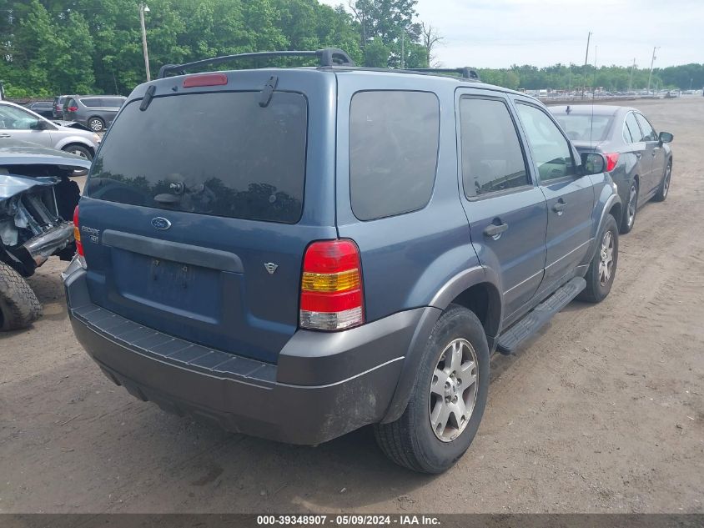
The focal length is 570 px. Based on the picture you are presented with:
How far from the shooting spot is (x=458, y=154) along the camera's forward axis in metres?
3.01

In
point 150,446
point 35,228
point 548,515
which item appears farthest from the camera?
point 35,228

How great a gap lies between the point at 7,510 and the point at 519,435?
8.88ft

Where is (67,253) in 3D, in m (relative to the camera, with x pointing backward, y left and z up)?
(-5.53, 2.78, 0.10)

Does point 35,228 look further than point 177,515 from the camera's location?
Yes

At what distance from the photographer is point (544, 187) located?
12.8ft

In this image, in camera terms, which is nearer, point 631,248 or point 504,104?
point 504,104

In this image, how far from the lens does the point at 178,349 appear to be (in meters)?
2.61

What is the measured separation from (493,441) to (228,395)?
1664 millimetres

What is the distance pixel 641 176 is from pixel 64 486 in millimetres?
8243

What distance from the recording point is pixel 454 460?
3.00 metres

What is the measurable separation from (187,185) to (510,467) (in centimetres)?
220

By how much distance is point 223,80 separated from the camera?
8.58 feet

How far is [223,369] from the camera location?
2420 mm

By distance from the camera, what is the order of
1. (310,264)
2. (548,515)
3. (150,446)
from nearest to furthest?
1. (310,264)
2. (548,515)
3. (150,446)

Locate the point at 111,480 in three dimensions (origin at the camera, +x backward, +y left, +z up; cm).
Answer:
(-294, 125, -112)

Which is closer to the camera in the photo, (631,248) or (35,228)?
(35,228)

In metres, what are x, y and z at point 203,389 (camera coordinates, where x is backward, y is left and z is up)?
(-2.44, 0.64, -0.54)

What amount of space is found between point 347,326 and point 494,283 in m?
1.18

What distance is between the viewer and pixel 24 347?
458 cm

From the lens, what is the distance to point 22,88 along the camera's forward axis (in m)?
34.7

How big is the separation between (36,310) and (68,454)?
2.14m

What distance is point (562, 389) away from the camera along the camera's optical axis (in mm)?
3845
